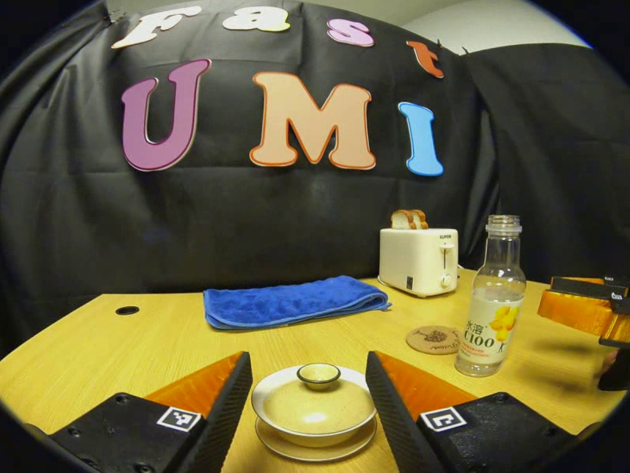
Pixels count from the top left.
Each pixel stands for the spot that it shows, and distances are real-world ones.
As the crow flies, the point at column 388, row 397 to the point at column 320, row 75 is 78cm.
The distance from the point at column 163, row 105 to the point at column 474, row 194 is 99cm.
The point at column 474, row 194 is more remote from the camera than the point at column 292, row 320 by 37cm.
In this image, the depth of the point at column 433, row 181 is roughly 70cm.
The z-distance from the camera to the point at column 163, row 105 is 46cm.
